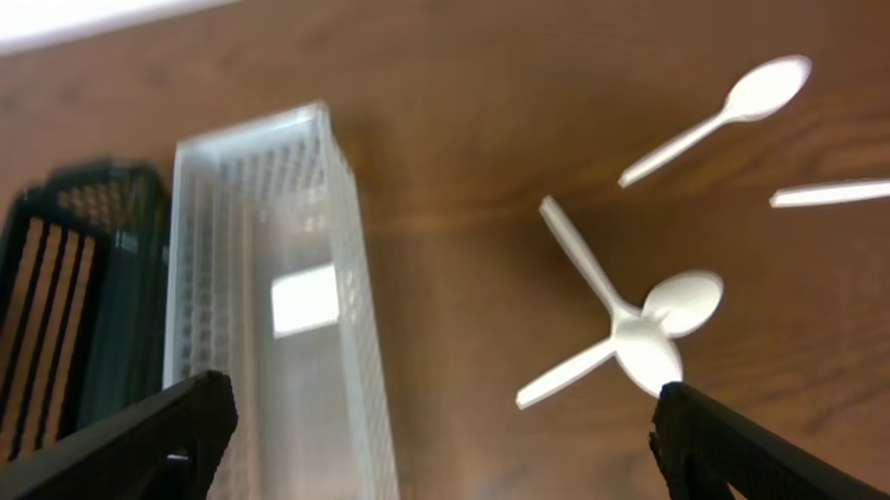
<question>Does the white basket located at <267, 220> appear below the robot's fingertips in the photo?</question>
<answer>no</answer>
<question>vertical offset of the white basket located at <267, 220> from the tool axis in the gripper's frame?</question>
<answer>down: 7.7cm</answer>
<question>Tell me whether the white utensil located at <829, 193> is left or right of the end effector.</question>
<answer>right</answer>
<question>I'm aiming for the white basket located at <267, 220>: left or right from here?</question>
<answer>left</answer>
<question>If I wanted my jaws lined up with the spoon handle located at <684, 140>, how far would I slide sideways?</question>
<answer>right: 19.8cm</answer>
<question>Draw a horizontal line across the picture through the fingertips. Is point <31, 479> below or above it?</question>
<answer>below</answer>
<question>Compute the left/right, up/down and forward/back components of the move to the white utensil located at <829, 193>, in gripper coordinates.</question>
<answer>right: 28.9cm, then down: 3.1cm, then forward: 25.1cm</answer>
